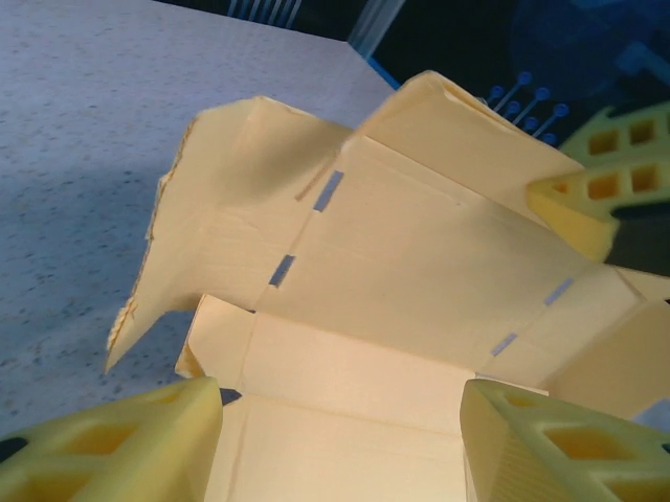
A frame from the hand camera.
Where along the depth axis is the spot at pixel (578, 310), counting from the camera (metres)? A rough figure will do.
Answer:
About 0.23 m
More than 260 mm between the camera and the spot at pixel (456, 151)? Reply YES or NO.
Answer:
NO
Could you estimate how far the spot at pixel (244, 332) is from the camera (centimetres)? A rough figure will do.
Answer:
About 20 cm
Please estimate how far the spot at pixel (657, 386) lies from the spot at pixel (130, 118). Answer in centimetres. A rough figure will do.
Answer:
About 39 cm
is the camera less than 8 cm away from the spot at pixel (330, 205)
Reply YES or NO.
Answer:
NO
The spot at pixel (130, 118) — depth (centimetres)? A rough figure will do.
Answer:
About 31 cm
